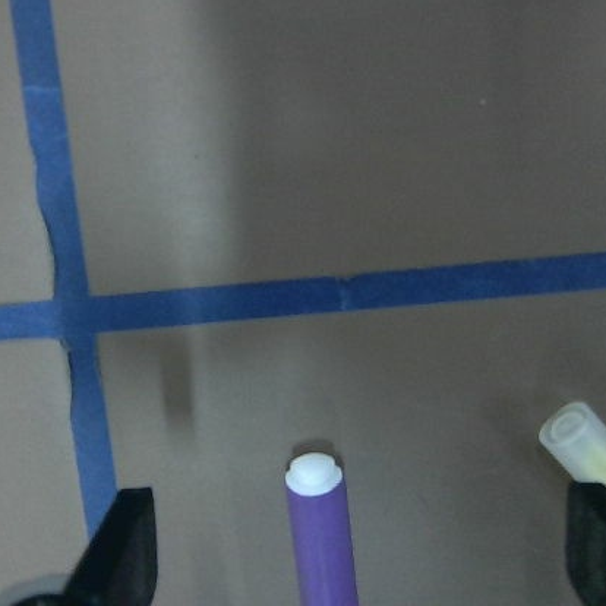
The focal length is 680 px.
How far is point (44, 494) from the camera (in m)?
0.187
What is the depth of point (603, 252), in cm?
17.9
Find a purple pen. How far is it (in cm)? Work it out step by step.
Pixel: (322, 535)
Endpoints: (292, 533), (350, 526)
Span in pixels = sqrt((350 - 292)**2 + (533 - 526)**2) = 58 px
Actual span ~ 1.6 cm
Distance = focal length * actual span / span in pixels = 680 * 1.6 / 58 = 18.8 cm
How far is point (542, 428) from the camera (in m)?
0.187
